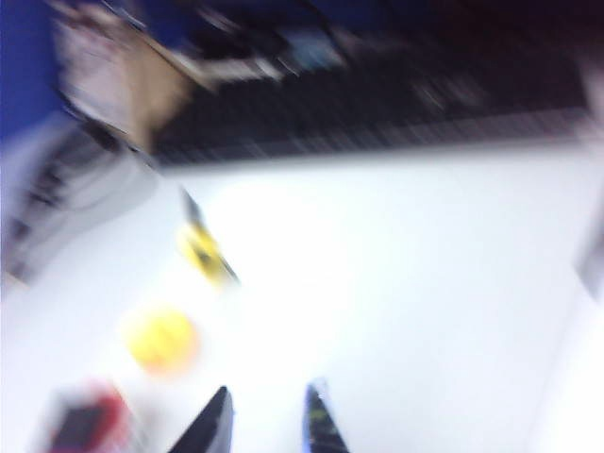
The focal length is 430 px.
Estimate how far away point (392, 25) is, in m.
0.513
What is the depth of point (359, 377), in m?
0.277
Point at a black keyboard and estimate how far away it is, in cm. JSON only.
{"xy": [399, 101], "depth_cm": 42.2}
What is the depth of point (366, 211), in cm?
37.8
